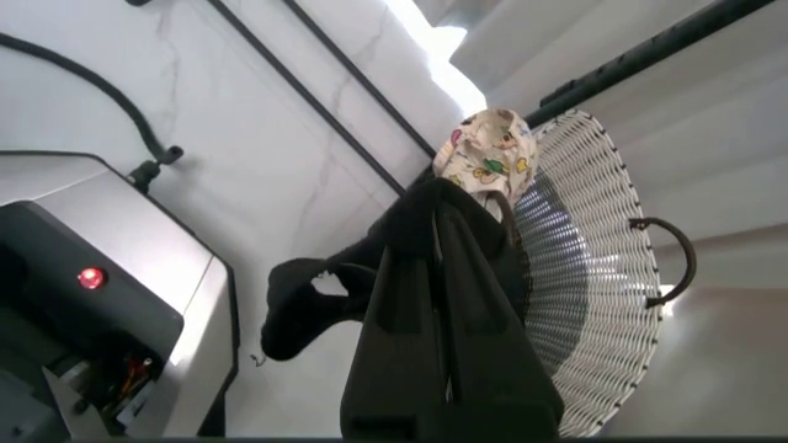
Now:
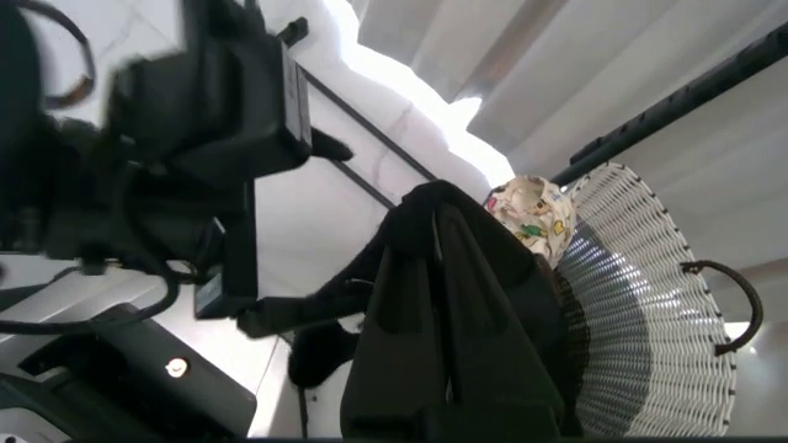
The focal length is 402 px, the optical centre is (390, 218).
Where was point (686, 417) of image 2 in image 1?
[610, 363]
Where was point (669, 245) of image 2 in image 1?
[621, 201]
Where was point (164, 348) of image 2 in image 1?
[76, 256]
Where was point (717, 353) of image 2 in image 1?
[647, 306]
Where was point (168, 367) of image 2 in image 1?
[80, 277]
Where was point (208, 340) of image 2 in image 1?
[131, 252]
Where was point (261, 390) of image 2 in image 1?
[190, 309]
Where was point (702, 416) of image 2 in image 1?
[625, 362]
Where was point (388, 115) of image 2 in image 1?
[356, 40]
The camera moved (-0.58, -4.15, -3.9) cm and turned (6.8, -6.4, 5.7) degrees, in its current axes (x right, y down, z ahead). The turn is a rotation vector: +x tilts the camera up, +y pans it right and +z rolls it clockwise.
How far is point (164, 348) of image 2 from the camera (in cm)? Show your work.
Match in image 1: (76, 256)
Lens distortion: small
Without the rotation = (76, 256) rotated by (-6.8, 6.4, -5.7) degrees = (144, 328)
Parallax in x = 144 - 164 = -20 px
Pixels from centre = 144 - 390 = -246 px
Depth = (focal length · move right - pixels from centre · move ahead) / parallax = (402 · (-0.58) - (-246) · (-3.9)) / (-20) = (-233.16 - 959.4) / (-20) = -1192.56 / (-20) = 59.6 cm
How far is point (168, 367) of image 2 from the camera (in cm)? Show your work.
Match in image 1: (80, 277)
Lens distortion: small
Without the rotation = (80, 277) rotated by (-6.8, 6.4, -5.7) degrees = (148, 348)
Parallax in x = 148 - 168 = -20 px
Pixels from centre = 148 - 390 = -242 px
Depth = (focal length · move right - pixels from centre · move ahead) / parallax = (402 · (-0.58) - (-242) · (-3.9)) / (-20) = (-233.16 - 943.8) / (-20) = -1176.96 / (-20) = 58.8 cm
